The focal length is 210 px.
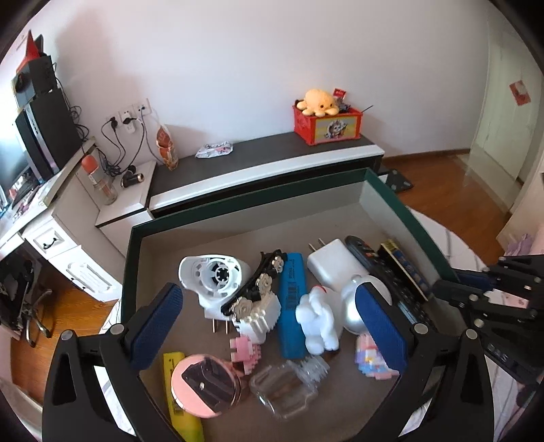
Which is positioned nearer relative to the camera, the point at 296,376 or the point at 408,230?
the point at 296,376

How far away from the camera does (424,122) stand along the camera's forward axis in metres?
1.307

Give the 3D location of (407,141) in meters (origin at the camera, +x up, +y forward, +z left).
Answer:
(0.718, 1.423, -1.228)

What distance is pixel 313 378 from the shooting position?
0.124m

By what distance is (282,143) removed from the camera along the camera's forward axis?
1.029 metres

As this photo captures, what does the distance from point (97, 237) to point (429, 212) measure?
6.538ft

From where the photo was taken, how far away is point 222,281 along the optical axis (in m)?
0.165

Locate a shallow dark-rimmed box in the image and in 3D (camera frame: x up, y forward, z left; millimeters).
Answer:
(133, 258), at (-35, 174, 132)

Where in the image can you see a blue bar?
(292, 303)

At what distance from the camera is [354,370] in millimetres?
135

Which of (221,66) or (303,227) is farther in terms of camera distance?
(221,66)

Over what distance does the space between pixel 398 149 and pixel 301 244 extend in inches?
69.92

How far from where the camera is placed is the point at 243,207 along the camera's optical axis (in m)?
0.219

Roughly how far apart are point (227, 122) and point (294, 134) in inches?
14.82

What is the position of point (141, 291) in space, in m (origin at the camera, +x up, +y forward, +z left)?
(-0.066, 0.170, 0.122)

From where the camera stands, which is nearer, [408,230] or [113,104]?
[408,230]

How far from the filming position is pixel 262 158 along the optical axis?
947 millimetres

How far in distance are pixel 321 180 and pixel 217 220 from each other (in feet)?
0.399

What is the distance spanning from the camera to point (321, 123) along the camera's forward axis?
916 mm
